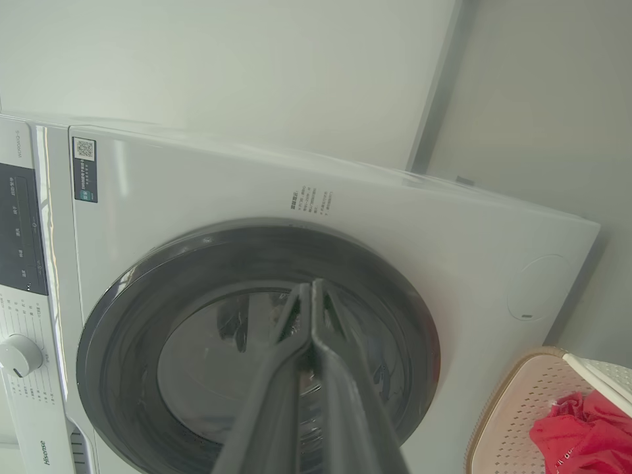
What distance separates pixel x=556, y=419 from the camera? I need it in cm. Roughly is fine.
Pixel x=556, y=419 is at a depth of 40 cm.
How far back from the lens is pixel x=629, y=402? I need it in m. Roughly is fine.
The camera sees pixel x=629, y=402 at a depth of 0.28 m.
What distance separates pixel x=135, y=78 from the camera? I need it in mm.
The range from the camera to pixel x=135, y=78 is 762 mm.
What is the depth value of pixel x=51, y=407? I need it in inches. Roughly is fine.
Pixel x=51, y=407 has a depth from the camera of 17 in.
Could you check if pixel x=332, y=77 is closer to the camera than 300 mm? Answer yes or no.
no
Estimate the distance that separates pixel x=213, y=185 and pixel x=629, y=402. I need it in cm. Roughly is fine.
Between pixel x=213, y=185 and pixel x=629, y=402, the distance is 45 cm.
